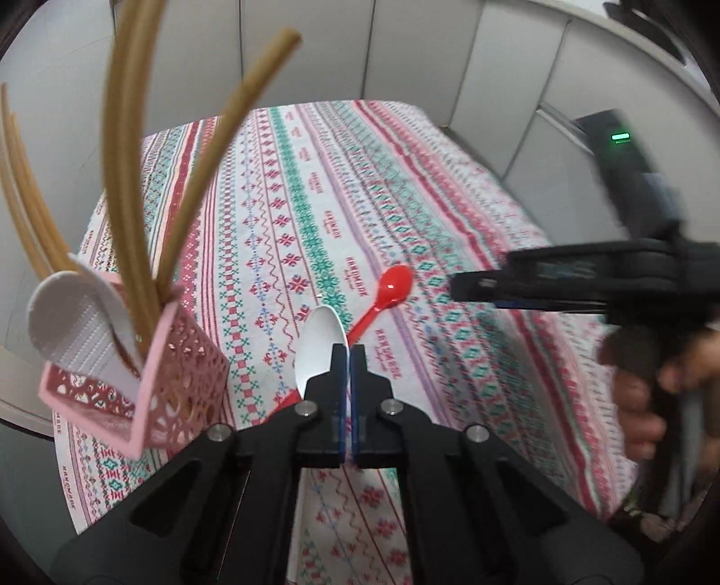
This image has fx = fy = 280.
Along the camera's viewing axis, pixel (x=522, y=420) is 175 mm out.
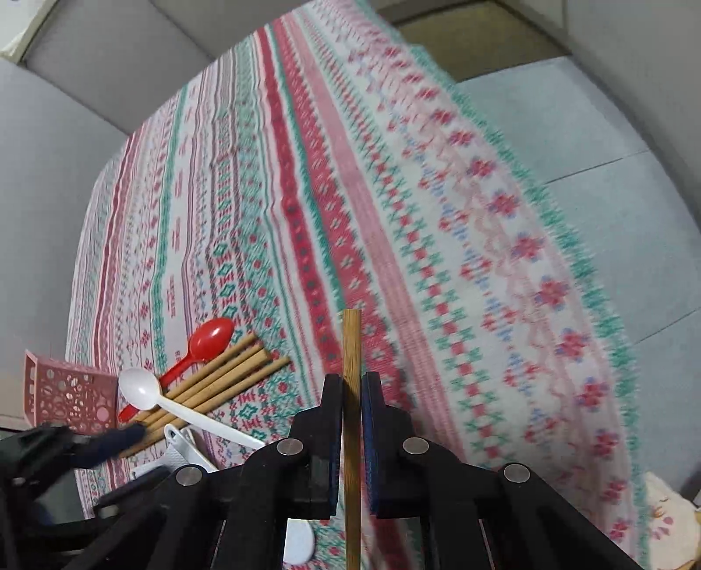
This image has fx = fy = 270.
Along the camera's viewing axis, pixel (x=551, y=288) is 130 mm out.
